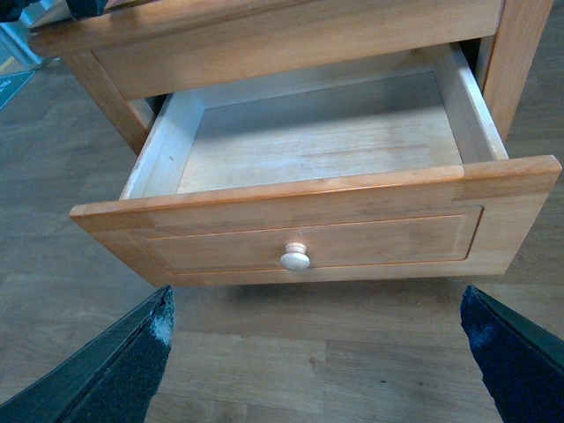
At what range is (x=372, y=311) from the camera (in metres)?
0.598

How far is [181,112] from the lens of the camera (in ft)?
1.539

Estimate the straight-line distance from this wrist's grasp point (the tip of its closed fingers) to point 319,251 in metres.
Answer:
0.210

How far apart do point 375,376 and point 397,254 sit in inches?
12.63

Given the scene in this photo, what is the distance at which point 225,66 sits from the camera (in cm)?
34.6

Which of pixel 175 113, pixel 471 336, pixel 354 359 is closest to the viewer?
pixel 471 336

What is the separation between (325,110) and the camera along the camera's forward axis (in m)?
0.466

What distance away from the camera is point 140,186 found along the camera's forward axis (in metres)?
0.366

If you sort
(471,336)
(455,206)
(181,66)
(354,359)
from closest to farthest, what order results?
(471,336)
(455,206)
(181,66)
(354,359)

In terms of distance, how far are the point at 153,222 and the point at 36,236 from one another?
854mm

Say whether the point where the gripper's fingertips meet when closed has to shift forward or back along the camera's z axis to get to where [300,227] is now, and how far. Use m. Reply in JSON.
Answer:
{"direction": "forward", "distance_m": 0.182}

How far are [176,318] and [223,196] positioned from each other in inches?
19.68

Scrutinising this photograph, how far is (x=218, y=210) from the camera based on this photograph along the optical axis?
273mm

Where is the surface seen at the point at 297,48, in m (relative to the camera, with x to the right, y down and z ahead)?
(0.014, -0.156, 0.324)

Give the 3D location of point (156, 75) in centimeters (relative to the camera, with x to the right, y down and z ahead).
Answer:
(-13.1, -14.5, 36.0)

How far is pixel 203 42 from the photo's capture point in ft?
1.072

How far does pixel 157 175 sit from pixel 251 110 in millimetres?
179

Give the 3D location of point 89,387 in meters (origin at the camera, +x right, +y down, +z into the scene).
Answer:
(-0.035, 0.031, 0.063)

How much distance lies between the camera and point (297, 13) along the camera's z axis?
0.981ft

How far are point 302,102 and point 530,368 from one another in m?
0.457

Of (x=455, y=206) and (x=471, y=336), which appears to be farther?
(x=455, y=206)

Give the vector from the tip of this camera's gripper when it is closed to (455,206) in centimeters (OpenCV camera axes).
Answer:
(11.4, -2.9, 14.6)

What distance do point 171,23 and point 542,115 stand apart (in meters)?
0.820

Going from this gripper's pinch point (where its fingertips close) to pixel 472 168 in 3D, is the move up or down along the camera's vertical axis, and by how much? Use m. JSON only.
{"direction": "up", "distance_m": 0.053}

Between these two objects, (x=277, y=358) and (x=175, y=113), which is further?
(x=277, y=358)

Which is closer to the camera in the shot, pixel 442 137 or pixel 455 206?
pixel 455 206

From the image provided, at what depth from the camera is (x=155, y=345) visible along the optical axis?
0.284 feet
